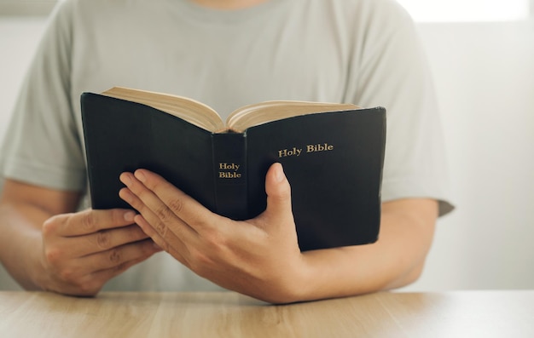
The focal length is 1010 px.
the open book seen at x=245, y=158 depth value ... 82.2 cm
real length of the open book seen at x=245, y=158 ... 25.5 cm
